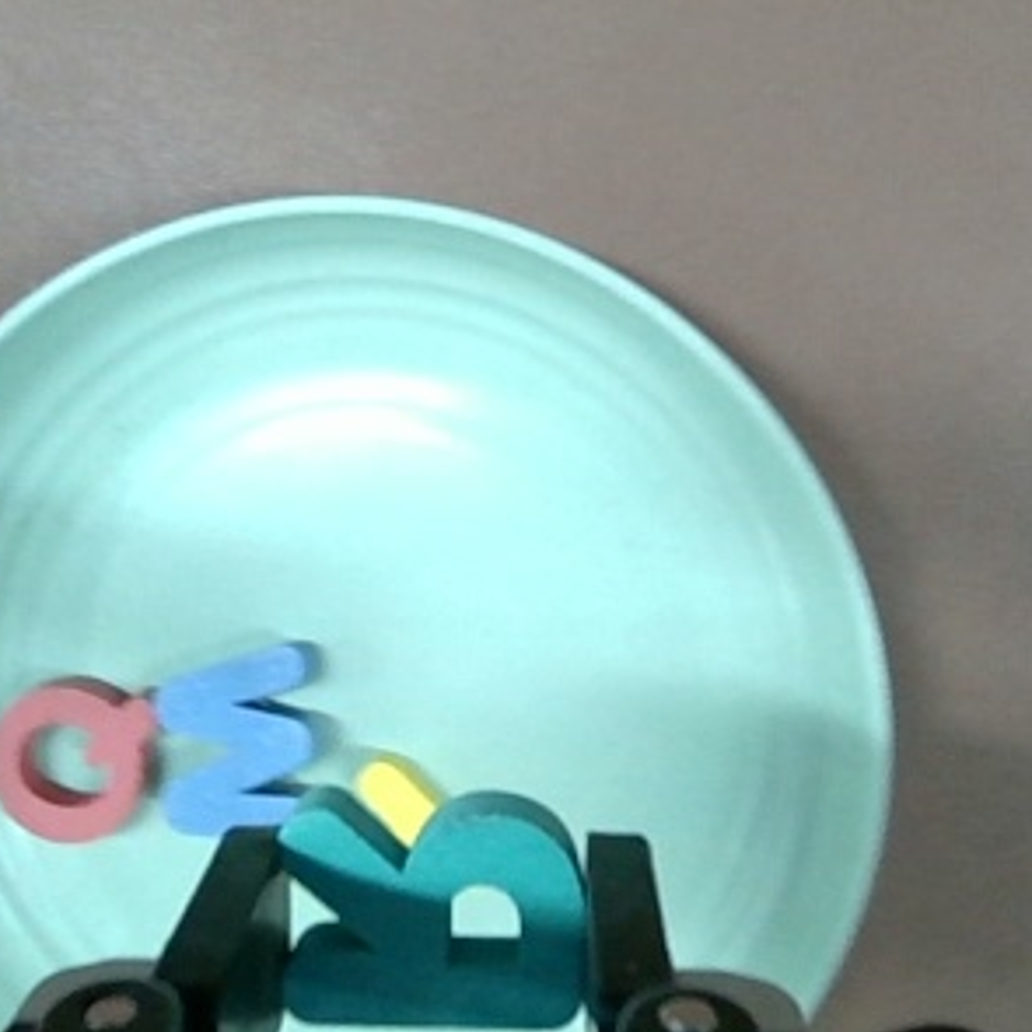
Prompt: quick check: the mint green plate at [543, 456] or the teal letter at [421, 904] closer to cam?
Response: Looks like the teal letter.

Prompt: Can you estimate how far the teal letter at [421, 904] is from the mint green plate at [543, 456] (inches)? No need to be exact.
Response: Around 5 inches.

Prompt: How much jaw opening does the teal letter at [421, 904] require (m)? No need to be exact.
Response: 0.03 metres or so.

